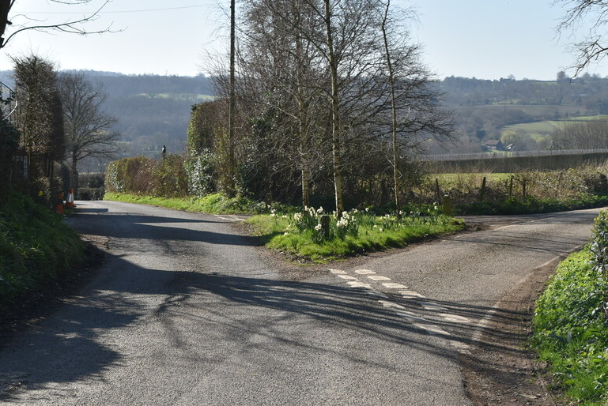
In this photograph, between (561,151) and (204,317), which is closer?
(204,317)

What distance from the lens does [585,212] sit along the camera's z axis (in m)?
29.3

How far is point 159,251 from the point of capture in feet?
53.5

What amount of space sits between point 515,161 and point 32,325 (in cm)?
4700

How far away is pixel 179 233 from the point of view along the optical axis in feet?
67.1

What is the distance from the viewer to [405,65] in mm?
25071

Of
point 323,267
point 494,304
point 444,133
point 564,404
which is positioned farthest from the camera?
point 444,133

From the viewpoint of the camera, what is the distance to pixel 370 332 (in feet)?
28.8

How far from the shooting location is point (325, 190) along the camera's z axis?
29.1 meters

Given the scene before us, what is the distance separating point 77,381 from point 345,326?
12.2 ft

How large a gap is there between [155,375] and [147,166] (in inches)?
1772

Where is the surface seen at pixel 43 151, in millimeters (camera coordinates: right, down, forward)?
(-11327, -2251, 29173)

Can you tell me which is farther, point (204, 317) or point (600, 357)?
point (204, 317)

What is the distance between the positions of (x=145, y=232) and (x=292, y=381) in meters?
14.8

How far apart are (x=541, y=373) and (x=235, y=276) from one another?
6.69 meters

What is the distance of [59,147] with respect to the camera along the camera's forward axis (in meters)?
35.6

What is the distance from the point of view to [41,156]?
29.5 metres

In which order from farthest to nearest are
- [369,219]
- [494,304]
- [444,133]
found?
1. [444,133]
2. [369,219]
3. [494,304]

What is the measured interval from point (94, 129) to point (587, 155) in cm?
4132

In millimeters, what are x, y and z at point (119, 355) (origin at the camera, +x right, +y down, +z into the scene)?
(-2016, 1675, 7413)

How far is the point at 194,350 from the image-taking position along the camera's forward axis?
7.70m

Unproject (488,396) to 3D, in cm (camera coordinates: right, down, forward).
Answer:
(175, 184, 664)

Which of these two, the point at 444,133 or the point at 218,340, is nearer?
the point at 218,340
